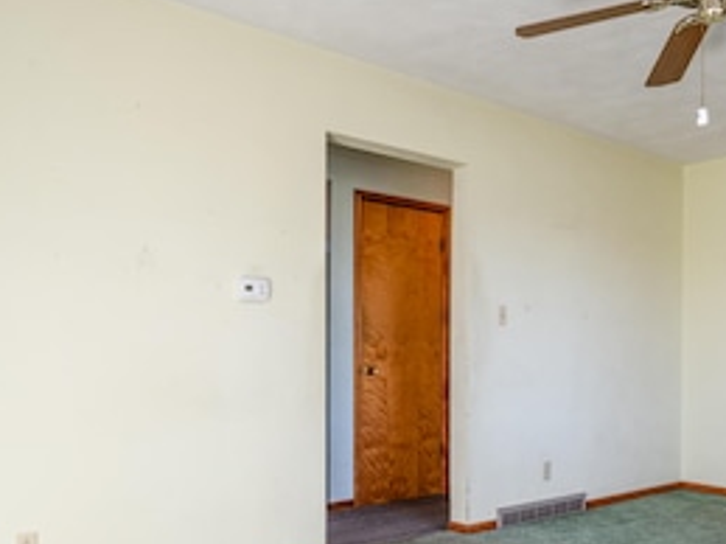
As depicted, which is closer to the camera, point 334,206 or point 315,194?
point 315,194

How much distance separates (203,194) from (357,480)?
8.36ft

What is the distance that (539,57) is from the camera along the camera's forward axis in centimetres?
378

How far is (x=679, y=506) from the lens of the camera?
15.6ft

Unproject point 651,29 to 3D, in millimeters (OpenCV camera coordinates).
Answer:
(1331, -1085, 3369)

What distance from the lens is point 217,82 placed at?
3.55m

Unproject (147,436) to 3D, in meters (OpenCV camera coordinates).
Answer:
(-0.91, 0.72, 3.19)

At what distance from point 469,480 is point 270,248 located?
184 cm

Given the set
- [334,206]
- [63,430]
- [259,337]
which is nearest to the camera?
[63,430]

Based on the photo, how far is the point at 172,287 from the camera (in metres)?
3.33

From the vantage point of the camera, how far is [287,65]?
3762 millimetres

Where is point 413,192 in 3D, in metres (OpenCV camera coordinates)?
(0.41, -0.57, 5.57)

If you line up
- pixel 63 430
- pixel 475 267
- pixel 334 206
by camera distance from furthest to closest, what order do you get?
pixel 334 206 > pixel 475 267 > pixel 63 430

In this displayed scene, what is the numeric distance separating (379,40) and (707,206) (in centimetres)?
328

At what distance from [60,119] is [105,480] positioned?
1470mm

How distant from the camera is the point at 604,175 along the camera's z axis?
5.18 m

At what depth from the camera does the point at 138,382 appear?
3.20 meters

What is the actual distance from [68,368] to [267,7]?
5.81ft

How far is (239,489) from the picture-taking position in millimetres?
3411

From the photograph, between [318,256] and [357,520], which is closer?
[318,256]

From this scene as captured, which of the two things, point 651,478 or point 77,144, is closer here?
point 77,144

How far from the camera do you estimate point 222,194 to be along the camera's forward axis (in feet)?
11.5

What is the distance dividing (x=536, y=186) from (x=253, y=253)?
2088 millimetres
